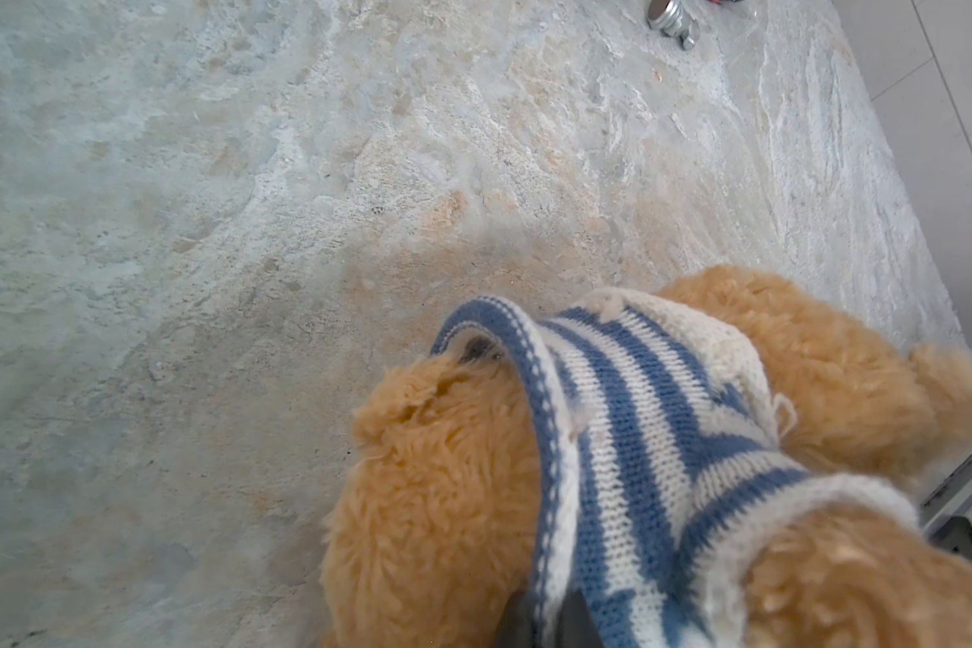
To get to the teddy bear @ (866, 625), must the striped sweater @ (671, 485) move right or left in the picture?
right

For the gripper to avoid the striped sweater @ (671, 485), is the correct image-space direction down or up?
down

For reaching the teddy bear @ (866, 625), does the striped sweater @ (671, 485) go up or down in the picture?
down

